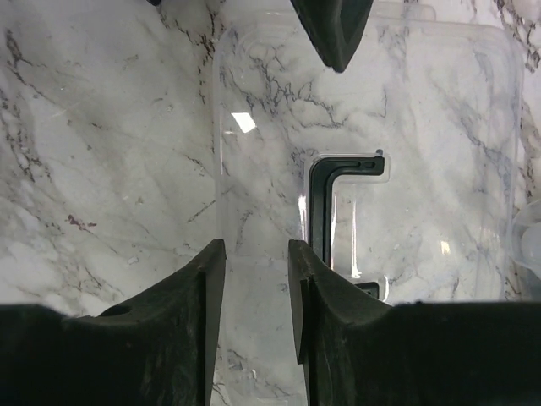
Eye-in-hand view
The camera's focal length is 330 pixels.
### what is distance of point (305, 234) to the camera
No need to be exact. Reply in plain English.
The estimated depth of point (305, 234) from the camera is 0.19 m.

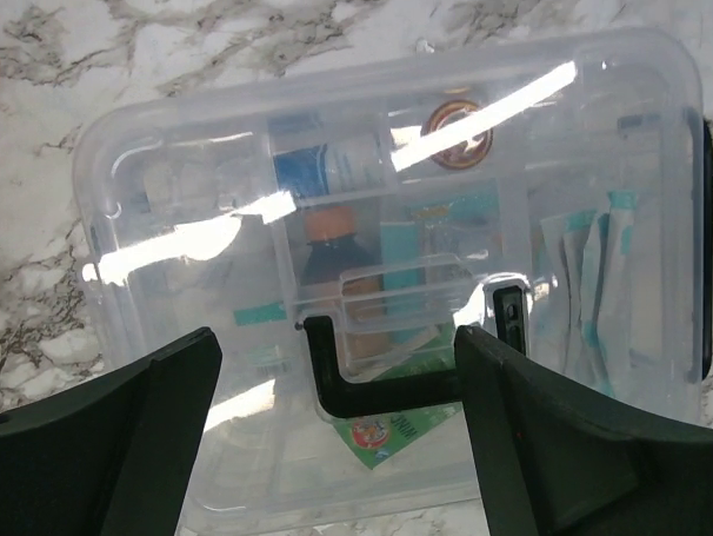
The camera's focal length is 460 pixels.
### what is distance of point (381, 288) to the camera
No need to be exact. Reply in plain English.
The estimated depth of point (381, 288) from the camera is 0.16 m.

